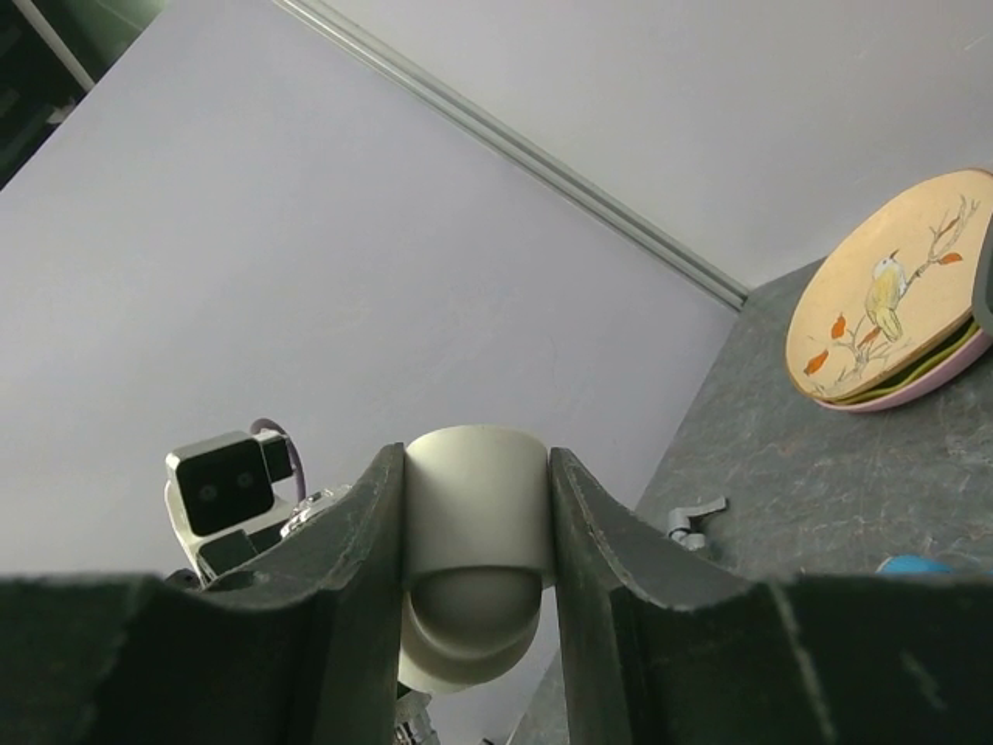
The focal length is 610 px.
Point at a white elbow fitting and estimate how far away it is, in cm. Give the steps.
Pixel: (477, 503)
Opposite edges: (474, 685), (481, 425)
Span in pixels = √((481 − 474)² + (685 − 425)²) = 260 px
Physical span ≈ 5.4 cm
Depth = focal length × physical span / span in pixels = 610 × 5.4 / 260 = 12.7 cm
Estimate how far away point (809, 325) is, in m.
0.555
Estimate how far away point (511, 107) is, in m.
0.849
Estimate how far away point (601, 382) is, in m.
0.881
